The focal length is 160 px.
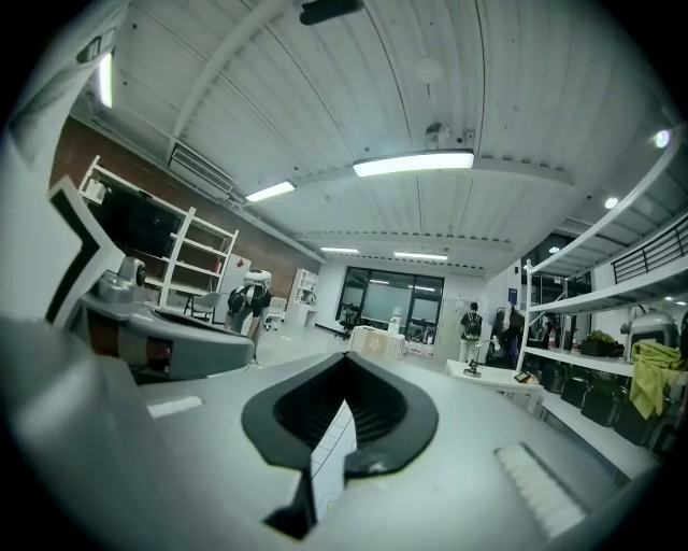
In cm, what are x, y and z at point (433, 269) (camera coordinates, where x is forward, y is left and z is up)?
(468.8, -270.2, 11.3)

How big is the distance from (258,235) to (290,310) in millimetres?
2530

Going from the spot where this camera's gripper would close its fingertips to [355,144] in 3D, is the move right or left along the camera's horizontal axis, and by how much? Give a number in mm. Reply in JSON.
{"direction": "right", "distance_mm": 106}

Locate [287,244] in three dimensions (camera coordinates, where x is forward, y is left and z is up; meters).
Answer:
(4.914, 1.863, 0.896)

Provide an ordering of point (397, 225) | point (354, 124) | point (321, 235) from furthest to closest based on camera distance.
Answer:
point (321, 235) → point (397, 225) → point (354, 124)

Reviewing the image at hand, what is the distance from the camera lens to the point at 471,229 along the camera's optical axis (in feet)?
8.152

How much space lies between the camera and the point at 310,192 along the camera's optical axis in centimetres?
270.0

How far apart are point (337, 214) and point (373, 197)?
104.5 cm

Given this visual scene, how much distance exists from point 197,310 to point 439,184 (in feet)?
12.660

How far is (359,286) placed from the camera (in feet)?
17.572

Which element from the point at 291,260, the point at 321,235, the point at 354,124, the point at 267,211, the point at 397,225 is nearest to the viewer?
the point at 354,124

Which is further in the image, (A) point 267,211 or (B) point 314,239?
(B) point 314,239

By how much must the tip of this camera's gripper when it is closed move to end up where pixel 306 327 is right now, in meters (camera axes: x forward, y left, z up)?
(5.077, 1.317, -1.764)

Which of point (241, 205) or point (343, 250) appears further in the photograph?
point (343, 250)

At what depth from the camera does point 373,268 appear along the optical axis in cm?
535.5

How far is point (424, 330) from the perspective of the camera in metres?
4.452

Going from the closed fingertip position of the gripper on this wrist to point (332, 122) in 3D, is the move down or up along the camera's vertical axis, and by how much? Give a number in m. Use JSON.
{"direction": "up", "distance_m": 1.633}

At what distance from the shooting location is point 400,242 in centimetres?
343.5

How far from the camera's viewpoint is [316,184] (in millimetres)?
2180

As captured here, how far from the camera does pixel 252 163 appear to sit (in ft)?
6.843

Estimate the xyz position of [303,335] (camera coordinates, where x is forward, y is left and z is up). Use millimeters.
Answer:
(4192, 1170, -1691)

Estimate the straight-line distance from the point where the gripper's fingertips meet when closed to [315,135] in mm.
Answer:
2205

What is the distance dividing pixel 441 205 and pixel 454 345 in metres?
3.520

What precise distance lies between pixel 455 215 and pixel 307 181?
94.77 inches

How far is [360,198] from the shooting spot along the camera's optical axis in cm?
258.5

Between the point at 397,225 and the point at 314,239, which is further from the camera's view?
the point at 314,239

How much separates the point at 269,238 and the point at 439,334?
5.394m
